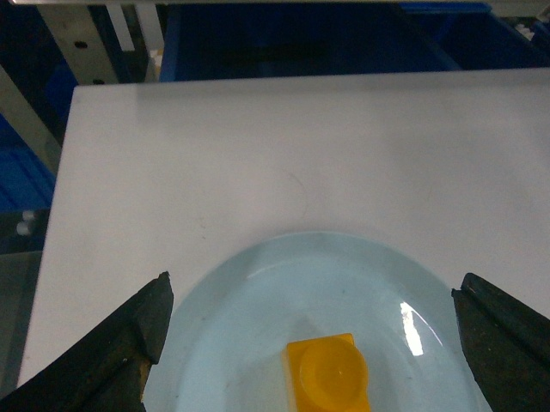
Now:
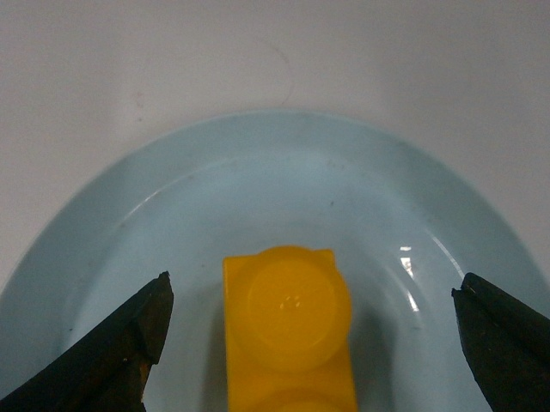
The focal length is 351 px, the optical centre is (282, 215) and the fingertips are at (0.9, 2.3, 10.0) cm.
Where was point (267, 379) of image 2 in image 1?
out of view
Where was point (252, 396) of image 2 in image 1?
out of view
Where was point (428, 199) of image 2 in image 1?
[409, 285]
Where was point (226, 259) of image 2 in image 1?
[289, 344]
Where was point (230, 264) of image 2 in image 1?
[292, 347]
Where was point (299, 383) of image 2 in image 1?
out of view
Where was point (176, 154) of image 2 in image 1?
[236, 266]
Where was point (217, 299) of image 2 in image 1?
[273, 367]
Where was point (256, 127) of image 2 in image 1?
[288, 243]
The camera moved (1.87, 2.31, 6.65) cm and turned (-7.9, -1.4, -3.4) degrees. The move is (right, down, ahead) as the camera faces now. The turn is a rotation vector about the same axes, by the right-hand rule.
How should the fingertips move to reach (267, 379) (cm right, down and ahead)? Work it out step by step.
Same point in image 1: out of view, so can't triangulate
Depth by eye ≈ 8.2 cm
Right of the camera = (x - centre x) * depth / focal length = (267 - 282) * 8.2 / 351 = -0.4 cm
Down from the camera = (y - centre y) * depth / focal length = (379 - 215) * 8.2 / 351 = 3.8 cm
Offset = (right, down, depth) - fingertips = (-0.4, 3.8, 8.2) - (0.9, 2.3, 10.0) = (-1.3, 1.5, -1.8) cm
Between the fingers? yes
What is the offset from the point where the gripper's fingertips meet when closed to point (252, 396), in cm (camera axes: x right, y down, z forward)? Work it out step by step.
Same point in image 1: out of view, so can't triangulate
Depth by eye ≈ 8.5 cm
Right of the camera = (x - centre x) * depth / focal length = (252 - 282) * 8.5 / 351 = -0.7 cm
Down from the camera = (y - centre y) * depth / focal length = (396 - 215) * 8.5 / 351 = 4.4 cm
Offset = (right, down, depth) - fingertips = (-0.7, 4.4, 8.5) - (0.9, 2.3, 10.0) = (-1.6, 2.1, -1.5) cm
Between the fingers? yes
